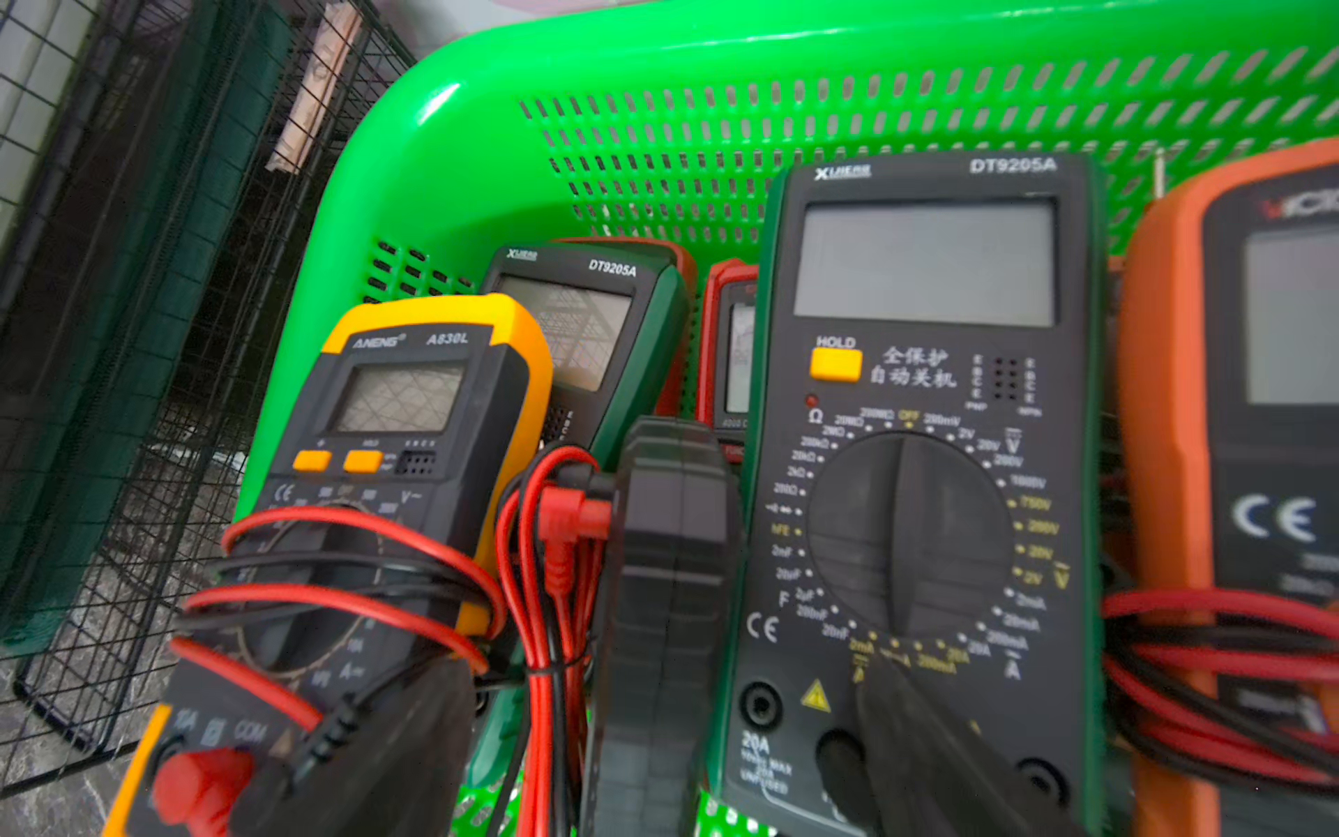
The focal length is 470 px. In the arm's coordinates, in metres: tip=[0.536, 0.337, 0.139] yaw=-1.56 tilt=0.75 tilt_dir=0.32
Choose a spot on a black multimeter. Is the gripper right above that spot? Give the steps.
Black multimeter: at (667, 566)
Where the gripper would land: (668, 685)
Error right in the picture ≈ 0.003 m
Error up in the picture ≈ 0.022 m
Picture right, in the arm's axes = (cos(yaw), sin(yaw)) = (cos(-1.56), sin(-1.56)) = (0.011, -1.000)
Picture up, in the arm's axes = (-sin(yaw), cos(yaw)) = (1.000, 0.011)
Move = error right × picture right + error up × picture up = 0.003 × (0.011, -1.000) + 0.022 × (1.000, 0.011) = (0.022, -0.003) m
Goal = tip + move = (0.536, 0.337) + (0.022, -0.003) = (0.558, 0.334) m
Distance to move = √(0.022² + (-0.003)²) = 0.022 m
Lined up (within 0.02 m)? 0.022 ≥ 0.02, so no
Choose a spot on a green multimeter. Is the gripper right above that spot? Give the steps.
Green multimeter: at (919, 433)
Where the gripper would land: (668, 685)
Error right in the picture ≈ 0.058 m
Error up in the picture ≈ 0.051 m
Picture right, in the arm's axes = (cos(yaw), sin(yaw)) = (cos(-1.56), sin(-1.56)) = (0.011, -1.000)
Picture up, in the arm's axes = (-sin(yaw), cos(yaw)) = (1.000, 0.011)
Move = error right × picture right + error up × picture up = 0.058 × (0.011, -1.000) + 0.051 × (1.000, 0.011) = (0.052, -0.057) m
Goal = tip + move = (0.536, 0.337) + (0.052, -0.057) = (0.588, 0.280) m
Distance to move = √(0.052² + (-0.057)²) = 0.077 m
Lined up (within 0.02 m)? 0.077 ≥ 0.02, so no
